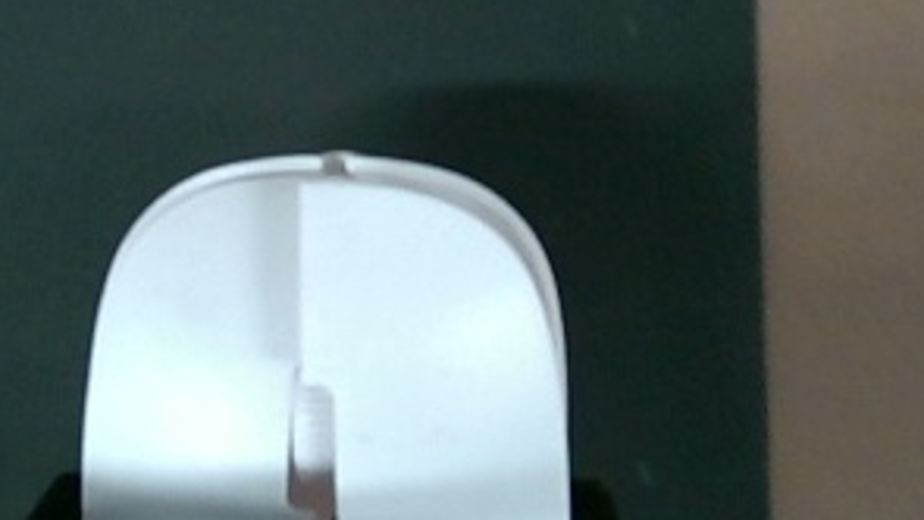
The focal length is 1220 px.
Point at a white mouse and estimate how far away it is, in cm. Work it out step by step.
Location: (327, 418)
Edge pixels: (83, 505), (568, 505)
Apparent span = 568 − 83 = 485 px
Real span ≈ 5.5 cm
Distance from the camera = focal length × real span ÷ apparent span = 1220 × 5.5 ÷ 485 = 13.8 cm
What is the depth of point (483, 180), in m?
0.19
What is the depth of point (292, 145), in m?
0.19
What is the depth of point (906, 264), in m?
0.18
